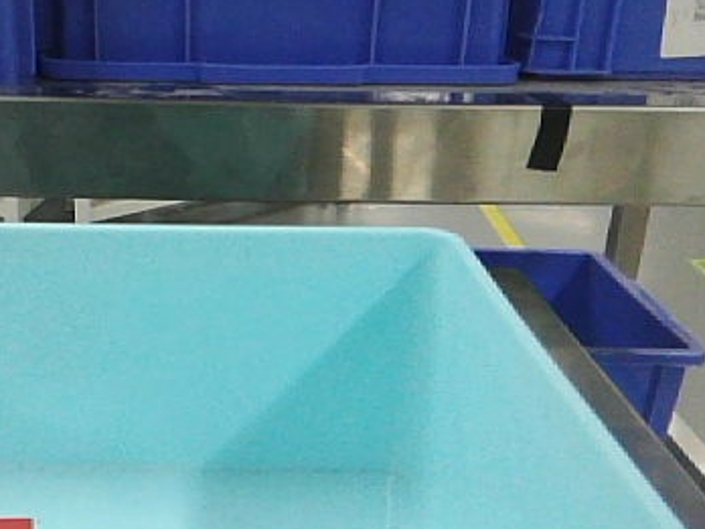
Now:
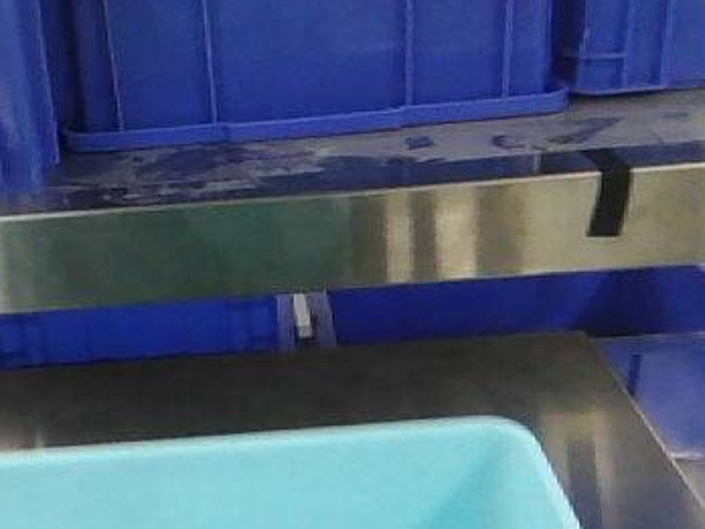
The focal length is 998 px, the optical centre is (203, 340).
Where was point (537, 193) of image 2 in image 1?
[484, 121]
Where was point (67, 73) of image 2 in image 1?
[51, 1]
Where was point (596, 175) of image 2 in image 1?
[539, 108]
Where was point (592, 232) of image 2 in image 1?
[532, 164]
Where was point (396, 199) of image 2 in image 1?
[353, 115]
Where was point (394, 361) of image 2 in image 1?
hidden
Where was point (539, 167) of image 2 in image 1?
[488, 101]
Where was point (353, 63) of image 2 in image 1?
[323, 21]
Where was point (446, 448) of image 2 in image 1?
[382, 249]
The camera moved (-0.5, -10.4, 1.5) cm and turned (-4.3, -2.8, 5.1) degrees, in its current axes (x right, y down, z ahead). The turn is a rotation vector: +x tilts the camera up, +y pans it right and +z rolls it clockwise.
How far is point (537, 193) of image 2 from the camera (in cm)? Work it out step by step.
Match in image 1: (484, 121)
Lens distortion: small
Without the rotation = (484, 121) rotated by (4.3, 2.8, -5.1) degrees = (519, 10)
Parallax in y = 10 - 193 = -183 px
Pixels from centre = 10 - 340 = -330 px
Depth = (focal length · move down - pixels from centre · move ahead) / parallax = (998 · (-10.4) - (-330) · 1.5) / (-183) = (-10379.2 - (-495)) / (-183) = -9884.2 / (-183) = 54.0 cm
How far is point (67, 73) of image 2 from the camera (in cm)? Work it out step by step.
Match in image 1: (51, 1)
Lens distortion: small
Without the rotation = (51, 1) rotated by (4.3, 2.8, -5.1) degrees = (63, -69)
Parallax in y = -69 - 73 = -142 px
Pixels from centre = -69 - 340 = -409 px
Depth = (focal length · move down - pixels from centre · move ahead) / parallax = (998 · (-10.4) - (-409) · 1.5) / (-142) = (-10379.2 - (-613.5)) / (-142) = -9765.7 / (-142) = 68.8 cm
